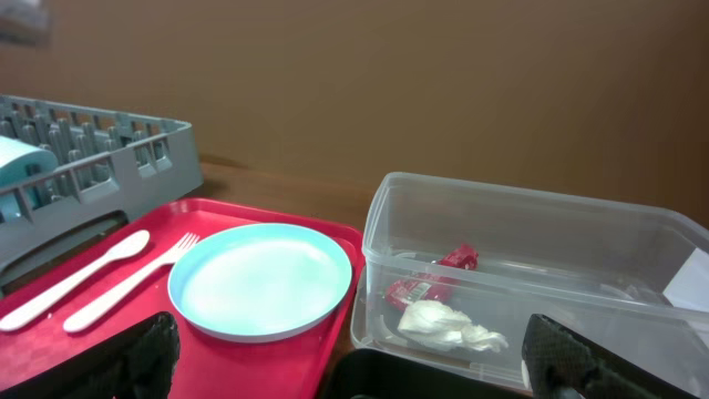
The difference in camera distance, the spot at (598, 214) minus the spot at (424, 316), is 3.6 in.
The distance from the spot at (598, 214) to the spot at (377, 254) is 10.8 in.
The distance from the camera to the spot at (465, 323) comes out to 11.5 in.
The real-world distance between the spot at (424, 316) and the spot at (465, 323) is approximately 1.3 in.
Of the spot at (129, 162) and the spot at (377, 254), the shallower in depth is the spot at (377, 254).
